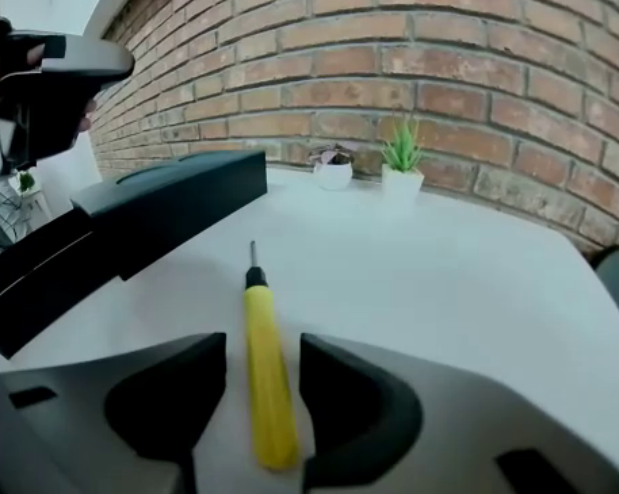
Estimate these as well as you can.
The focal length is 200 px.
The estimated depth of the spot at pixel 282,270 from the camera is 168 millimeters.
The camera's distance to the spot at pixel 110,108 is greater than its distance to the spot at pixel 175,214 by 434 millimeters.
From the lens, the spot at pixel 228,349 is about 108 millimeters away.
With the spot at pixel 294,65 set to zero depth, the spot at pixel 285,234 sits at -92 millimeters.
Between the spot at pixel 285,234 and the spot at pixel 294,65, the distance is 341 millimeters.
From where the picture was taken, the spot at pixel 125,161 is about 763 millimeters away.
